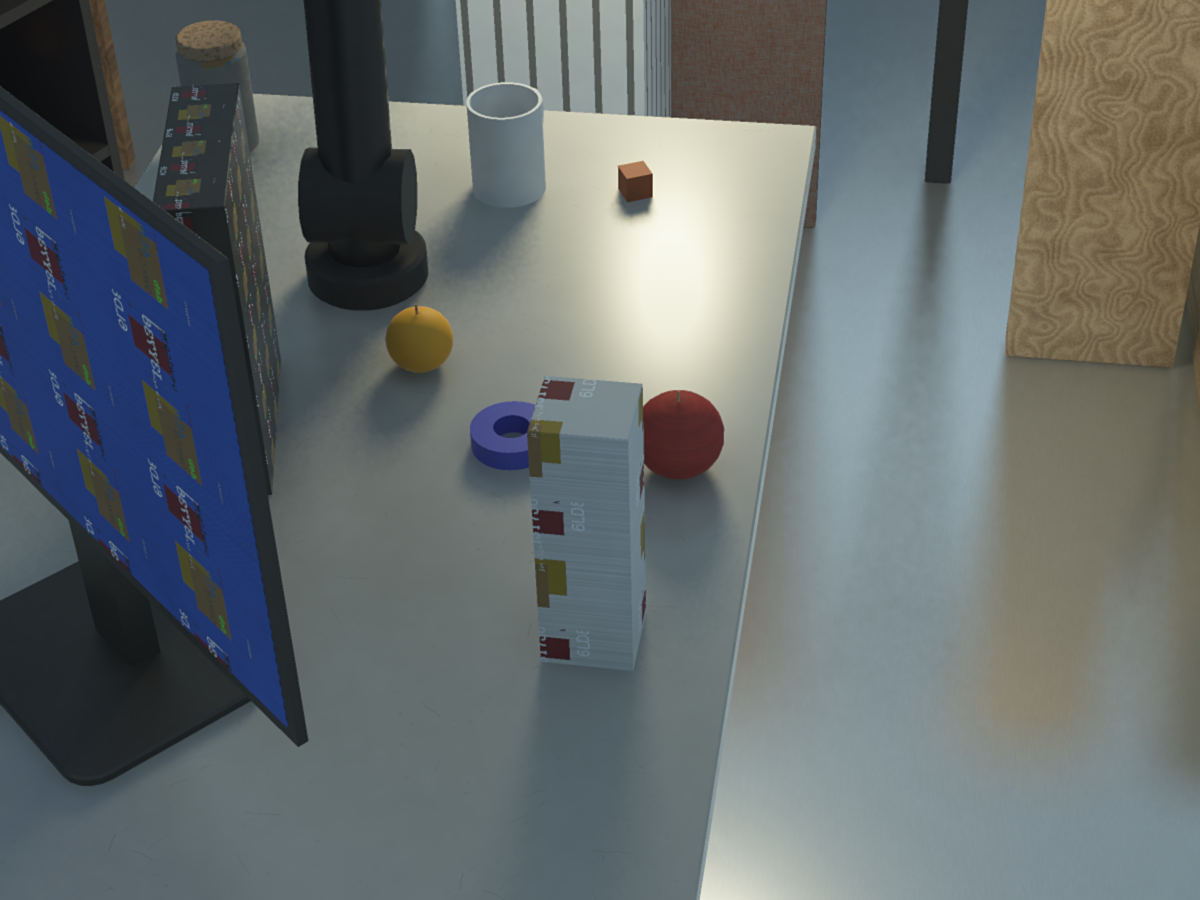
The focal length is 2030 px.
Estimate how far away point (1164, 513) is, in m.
3.085
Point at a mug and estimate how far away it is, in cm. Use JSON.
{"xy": [506, 144], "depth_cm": 199.9}
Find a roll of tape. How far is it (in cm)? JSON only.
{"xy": [497, 426], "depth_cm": 174.4}
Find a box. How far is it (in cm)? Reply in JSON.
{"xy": [588, 520], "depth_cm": 143.8}
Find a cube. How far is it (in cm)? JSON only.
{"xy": [635, 181], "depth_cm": 203.5}
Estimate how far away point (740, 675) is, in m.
2.837
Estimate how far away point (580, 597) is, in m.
1.486
